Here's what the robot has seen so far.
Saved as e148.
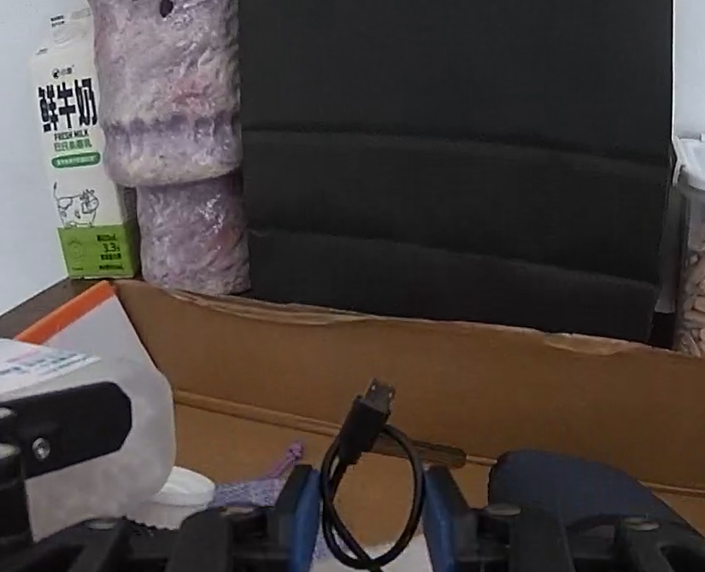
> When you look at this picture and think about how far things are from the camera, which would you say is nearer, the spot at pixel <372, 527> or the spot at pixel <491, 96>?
the spot at pixel <372, 527>
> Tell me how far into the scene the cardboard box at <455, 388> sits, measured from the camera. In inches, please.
10.7 inches
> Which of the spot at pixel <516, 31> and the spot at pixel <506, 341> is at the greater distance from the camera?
the spot at pixel <516, 31>
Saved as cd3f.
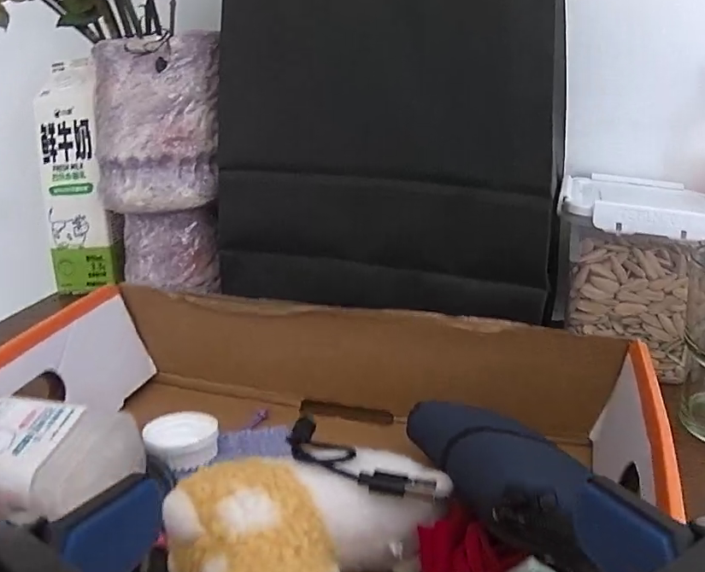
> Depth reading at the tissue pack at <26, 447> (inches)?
9.7 inches
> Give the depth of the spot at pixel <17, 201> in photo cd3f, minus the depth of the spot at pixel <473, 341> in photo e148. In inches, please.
19.4 inches
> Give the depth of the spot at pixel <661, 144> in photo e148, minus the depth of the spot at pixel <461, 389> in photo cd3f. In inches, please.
-3.3 inches
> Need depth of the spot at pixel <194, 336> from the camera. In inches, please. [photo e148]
12.5 inches
